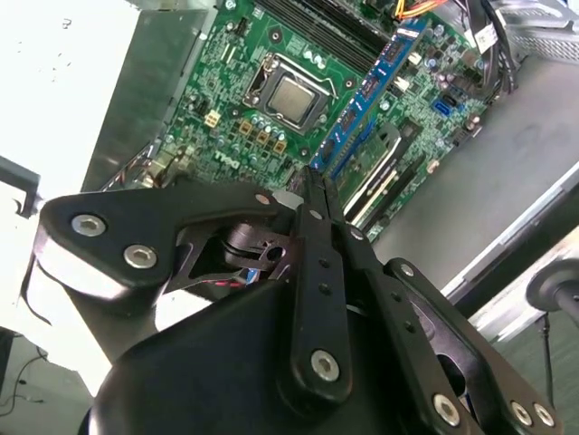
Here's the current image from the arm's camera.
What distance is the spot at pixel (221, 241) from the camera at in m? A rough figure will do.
Approx. 0.11 meters
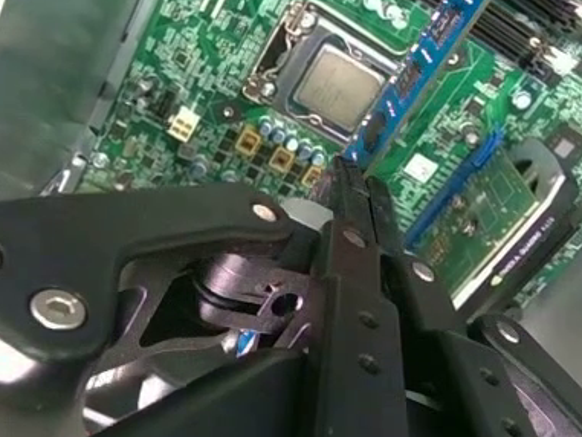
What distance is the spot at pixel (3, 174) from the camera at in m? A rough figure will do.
Approx. 0.21 meters
